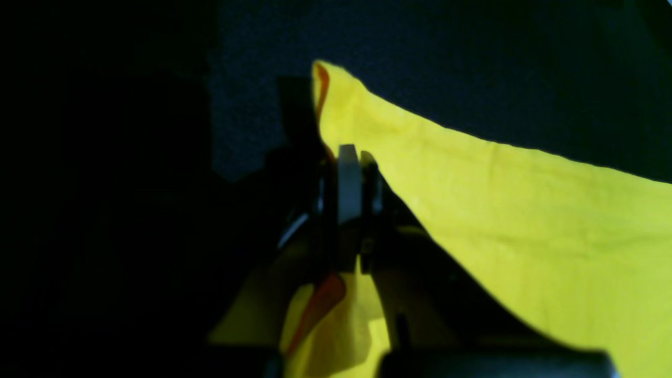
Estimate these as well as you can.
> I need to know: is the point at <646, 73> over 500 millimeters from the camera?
no
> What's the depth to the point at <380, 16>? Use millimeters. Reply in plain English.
Seen from the camera, the point at <380, 16> lies at a depth of 165 millimeters.
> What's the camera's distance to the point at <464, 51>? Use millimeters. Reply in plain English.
The distance from the camera to the point at <464, 51> is 178 millimeters.
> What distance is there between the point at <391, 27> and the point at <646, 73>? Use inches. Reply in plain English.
The point at <646, 73> lies at a distance from the point at <391, 27> of about 9.4 inches.
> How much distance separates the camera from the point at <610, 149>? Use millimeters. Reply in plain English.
From where the picture was taken, the point at <610, 149> is about 197 millimeters away.
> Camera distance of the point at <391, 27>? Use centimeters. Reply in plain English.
From the viewpoint of this photo, the point at <391, 27> is 16.5 centimeters away.
